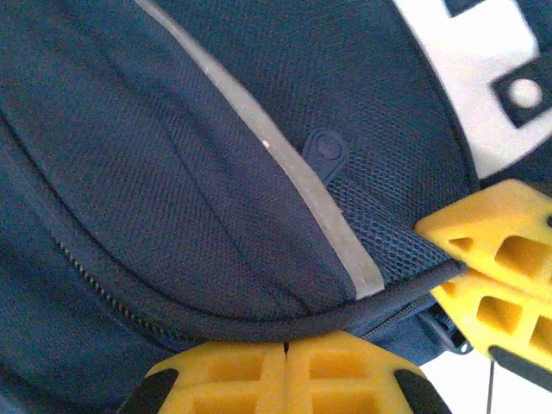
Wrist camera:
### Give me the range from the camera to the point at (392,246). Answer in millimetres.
94 millimetres

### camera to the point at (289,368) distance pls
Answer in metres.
0.065 metres

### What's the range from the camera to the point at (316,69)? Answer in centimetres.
12.4 centimetres

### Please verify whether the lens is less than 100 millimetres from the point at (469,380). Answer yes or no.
no

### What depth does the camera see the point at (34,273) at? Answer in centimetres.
9.1 centimetres

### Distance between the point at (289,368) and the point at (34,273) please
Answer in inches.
2.9 inches

